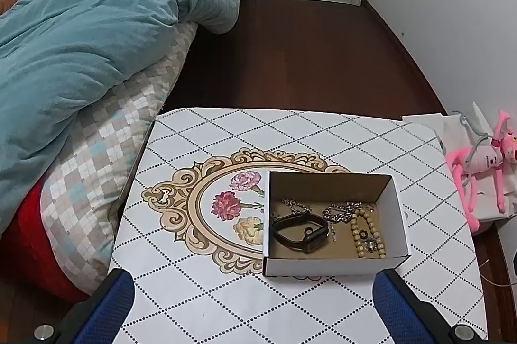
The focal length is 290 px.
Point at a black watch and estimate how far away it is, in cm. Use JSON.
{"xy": [313, 239], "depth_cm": 36.1}
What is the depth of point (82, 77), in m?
0.414
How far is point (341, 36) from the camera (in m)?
1.635
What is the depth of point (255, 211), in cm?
42.2
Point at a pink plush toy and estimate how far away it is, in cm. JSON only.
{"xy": [466, 161], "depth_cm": 73.5}
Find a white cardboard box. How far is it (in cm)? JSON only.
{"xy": [392, 215], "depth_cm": 36.2}
